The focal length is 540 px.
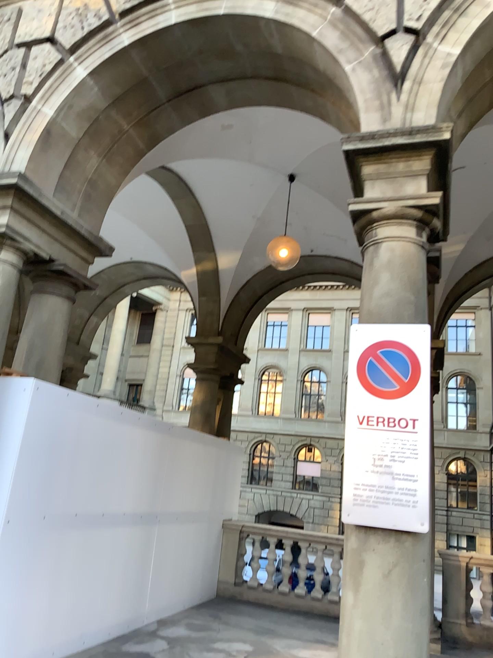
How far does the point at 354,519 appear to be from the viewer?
265 centimetres

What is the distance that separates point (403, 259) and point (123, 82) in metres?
2.90

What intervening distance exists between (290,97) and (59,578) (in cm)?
440

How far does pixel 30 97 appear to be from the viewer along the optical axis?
440 cm

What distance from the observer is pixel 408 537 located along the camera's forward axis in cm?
262

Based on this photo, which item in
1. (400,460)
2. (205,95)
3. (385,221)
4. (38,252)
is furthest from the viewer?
(205,95)

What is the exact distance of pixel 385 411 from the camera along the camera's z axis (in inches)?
108

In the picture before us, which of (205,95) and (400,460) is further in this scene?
(205,95)

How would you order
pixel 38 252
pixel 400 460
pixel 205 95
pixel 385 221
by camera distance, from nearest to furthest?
pixel 400 460 < pixel 385 221 < pixel 38 252 < pixel 205 95

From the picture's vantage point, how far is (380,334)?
9.37 feet

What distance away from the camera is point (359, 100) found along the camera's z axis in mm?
3379

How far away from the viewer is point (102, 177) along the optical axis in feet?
16.4

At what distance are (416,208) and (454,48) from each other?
1.08m

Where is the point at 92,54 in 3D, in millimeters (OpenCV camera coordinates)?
(-1202, -2102, 4273)

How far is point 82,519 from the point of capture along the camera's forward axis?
184 inches

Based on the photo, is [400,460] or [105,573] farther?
[105,573]

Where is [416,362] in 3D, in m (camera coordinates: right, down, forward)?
(0.86, 0.20, 2.75)

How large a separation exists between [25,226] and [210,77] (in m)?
2.02

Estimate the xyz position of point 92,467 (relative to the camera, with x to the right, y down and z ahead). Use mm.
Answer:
(-1361, 1296, 4840)

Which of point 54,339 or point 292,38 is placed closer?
point 292,38

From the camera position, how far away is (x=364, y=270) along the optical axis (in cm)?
318

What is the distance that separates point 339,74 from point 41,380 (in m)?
3.31

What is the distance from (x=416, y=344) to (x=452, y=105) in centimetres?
200
